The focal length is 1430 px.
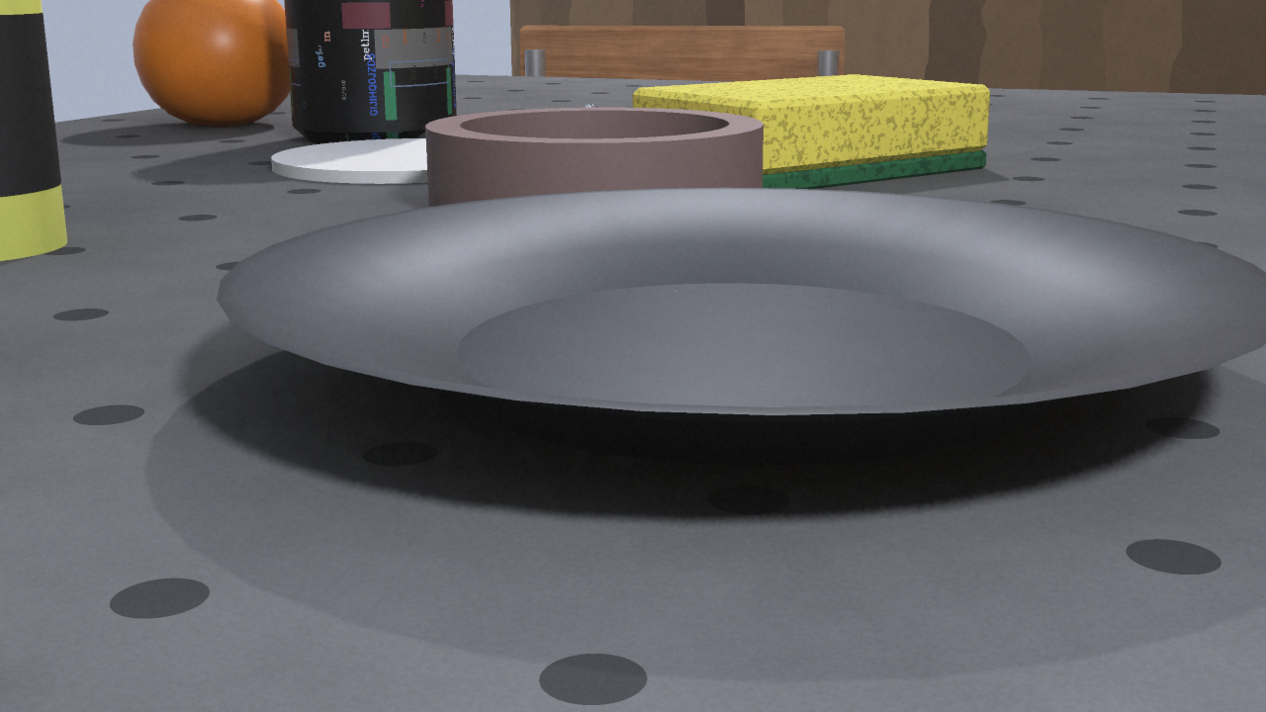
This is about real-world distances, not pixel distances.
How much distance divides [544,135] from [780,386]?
0.773ft

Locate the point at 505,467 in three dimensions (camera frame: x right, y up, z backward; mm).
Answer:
(-18, -15, -198)

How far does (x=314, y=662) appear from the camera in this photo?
0.142 metres

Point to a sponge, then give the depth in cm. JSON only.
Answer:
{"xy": [848, 125], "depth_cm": 44.5}

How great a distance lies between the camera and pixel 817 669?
140 millimetres

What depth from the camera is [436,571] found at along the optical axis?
164 mm

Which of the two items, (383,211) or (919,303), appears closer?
(919,303)

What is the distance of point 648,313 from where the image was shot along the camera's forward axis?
26.7 cm

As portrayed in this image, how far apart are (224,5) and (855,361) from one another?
0.435 m

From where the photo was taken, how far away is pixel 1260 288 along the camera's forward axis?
0.223 m

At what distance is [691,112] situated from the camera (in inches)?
17.09

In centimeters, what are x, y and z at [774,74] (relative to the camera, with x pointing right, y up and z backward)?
(18.2, 36.1, -183.8)

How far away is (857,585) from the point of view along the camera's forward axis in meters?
0.159

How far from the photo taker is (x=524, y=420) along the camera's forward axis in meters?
0.200

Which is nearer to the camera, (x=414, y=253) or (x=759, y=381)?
(x=759, y=381)

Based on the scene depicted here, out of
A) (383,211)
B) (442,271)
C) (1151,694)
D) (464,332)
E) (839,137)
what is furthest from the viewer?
(839,137)

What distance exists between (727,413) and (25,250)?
24.2cm

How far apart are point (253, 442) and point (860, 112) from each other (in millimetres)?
284
